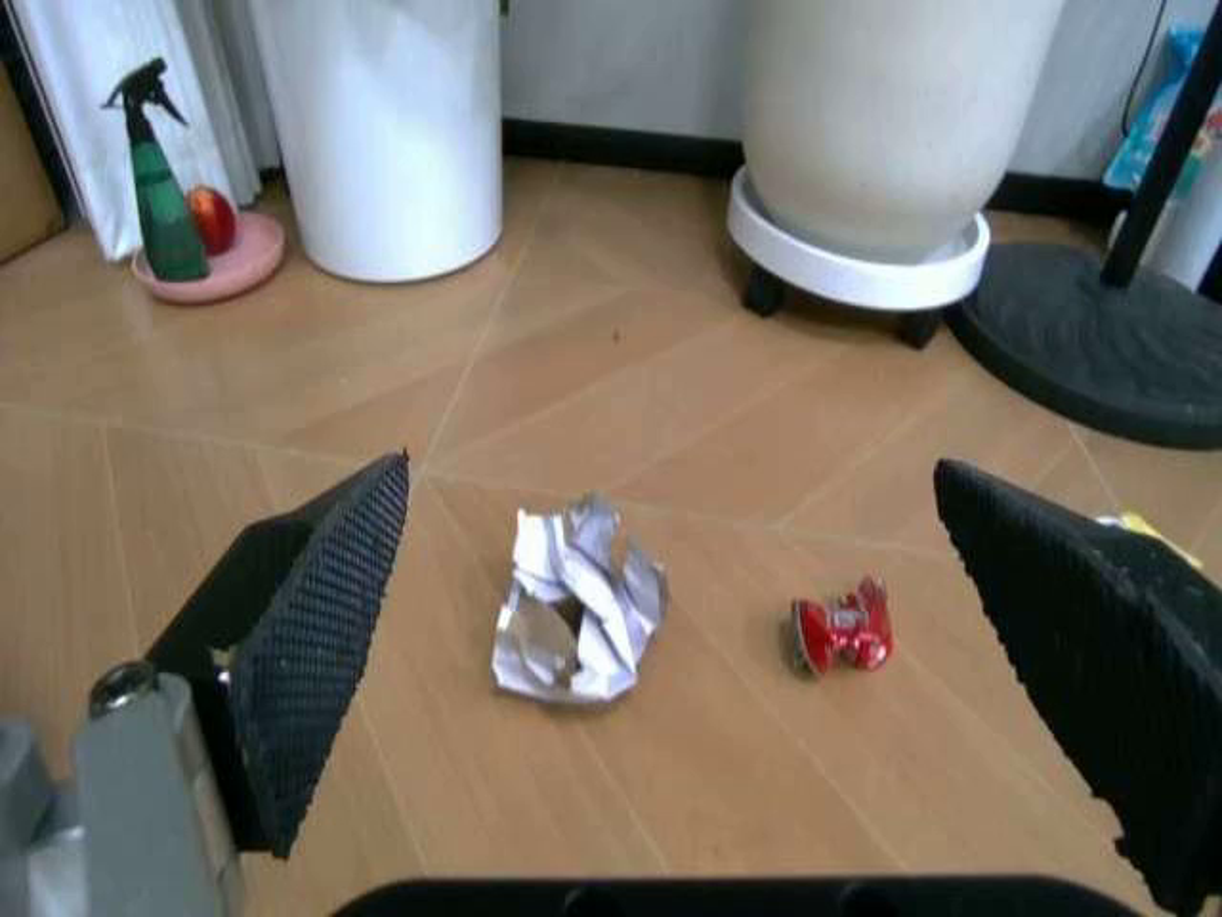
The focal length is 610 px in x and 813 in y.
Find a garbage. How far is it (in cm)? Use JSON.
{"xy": [579, 619], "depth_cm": 54.5}
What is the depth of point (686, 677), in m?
0.543
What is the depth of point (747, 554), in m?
0.637
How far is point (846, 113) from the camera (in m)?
0.758
